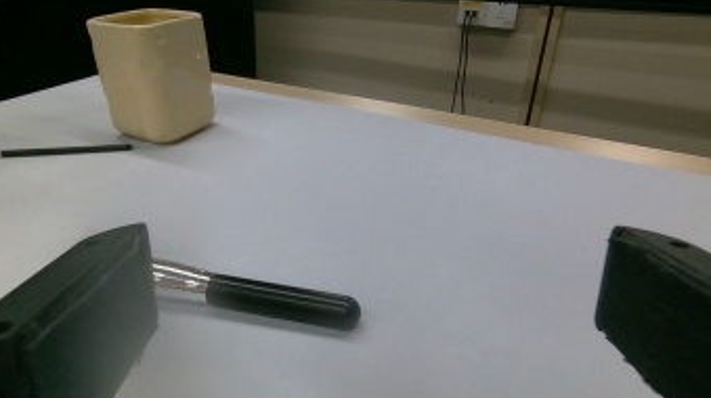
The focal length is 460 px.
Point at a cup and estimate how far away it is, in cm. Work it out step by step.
Position in the image: (149, 40)
Endpoints: (103, 84), (208, 66)
Apparent size = sqrt((208 - 103)^2 + (84 - 66)^2) = 107 px
True size: about 9.6 cm
Depth = focal length * true size / apparent size = 460 * 9.6 / 107 = 41.3 cm
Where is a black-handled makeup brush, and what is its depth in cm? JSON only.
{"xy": [267, 298], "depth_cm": 23.3}
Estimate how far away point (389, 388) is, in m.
0.200
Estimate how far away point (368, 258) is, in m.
0.280
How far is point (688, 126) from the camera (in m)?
1.264
